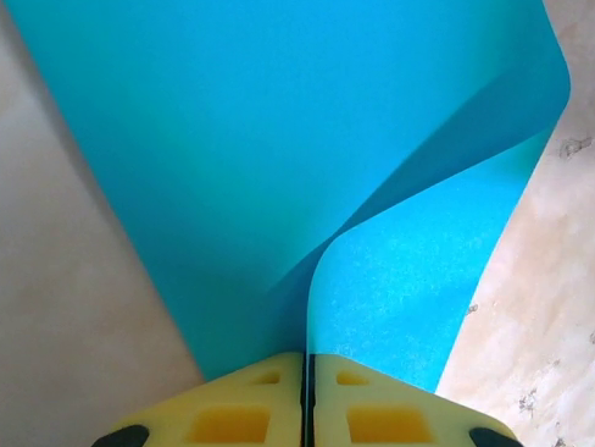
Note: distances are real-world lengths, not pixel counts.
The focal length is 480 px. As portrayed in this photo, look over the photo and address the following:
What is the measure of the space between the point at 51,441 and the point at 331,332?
1.98 inches

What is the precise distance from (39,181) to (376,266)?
0.062 meters

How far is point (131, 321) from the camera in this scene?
75mm

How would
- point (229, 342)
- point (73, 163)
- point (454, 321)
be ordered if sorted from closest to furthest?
point (73, 163), point (229, 342), point (454, 321)

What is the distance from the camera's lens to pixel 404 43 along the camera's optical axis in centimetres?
8.5

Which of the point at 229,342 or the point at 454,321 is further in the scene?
the point at 454,321

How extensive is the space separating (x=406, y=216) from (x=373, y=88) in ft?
0.090

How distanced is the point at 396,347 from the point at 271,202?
0.160 feet

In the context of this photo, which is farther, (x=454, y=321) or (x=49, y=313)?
(x=454, y=321)

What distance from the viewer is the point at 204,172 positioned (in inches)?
2.87

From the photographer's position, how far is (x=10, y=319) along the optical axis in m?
0.066

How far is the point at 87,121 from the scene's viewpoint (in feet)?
0.206

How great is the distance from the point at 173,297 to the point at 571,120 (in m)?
0.105

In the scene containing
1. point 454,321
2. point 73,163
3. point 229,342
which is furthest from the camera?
point 454,321

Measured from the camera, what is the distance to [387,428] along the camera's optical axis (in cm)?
7.3

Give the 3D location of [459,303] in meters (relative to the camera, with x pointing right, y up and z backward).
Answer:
(0.039, -0.019, -0.115)

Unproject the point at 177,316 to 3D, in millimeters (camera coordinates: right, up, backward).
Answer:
(-19, -15, -78)

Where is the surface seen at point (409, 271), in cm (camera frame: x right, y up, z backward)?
(2.4, -1.0, -10.2)

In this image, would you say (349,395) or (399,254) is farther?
(399,254)

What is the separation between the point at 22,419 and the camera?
0.233 feet

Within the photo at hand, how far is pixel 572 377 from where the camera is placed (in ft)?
0.526

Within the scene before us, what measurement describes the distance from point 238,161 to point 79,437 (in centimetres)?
5.0

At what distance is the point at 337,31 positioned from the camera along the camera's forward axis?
78mm
